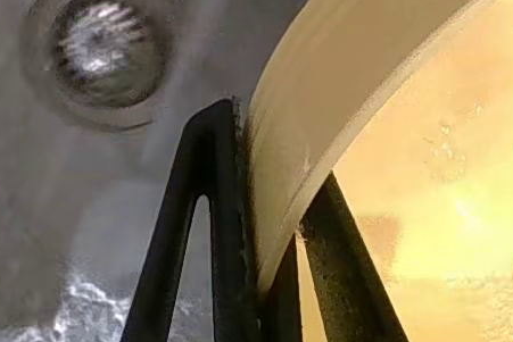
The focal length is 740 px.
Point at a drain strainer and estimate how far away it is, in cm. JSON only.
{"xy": [97, 28], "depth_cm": 51.3}
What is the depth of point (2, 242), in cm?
47.2
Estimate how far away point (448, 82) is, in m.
0.155
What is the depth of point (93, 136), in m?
0.498
